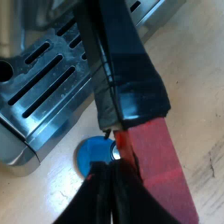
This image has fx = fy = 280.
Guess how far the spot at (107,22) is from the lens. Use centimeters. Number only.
11.8
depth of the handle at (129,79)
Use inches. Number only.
4.5
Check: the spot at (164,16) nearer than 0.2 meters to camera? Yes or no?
No.
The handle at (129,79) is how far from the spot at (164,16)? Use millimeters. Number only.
237
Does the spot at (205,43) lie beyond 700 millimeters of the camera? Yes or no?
No.
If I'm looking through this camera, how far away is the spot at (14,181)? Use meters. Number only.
0.269
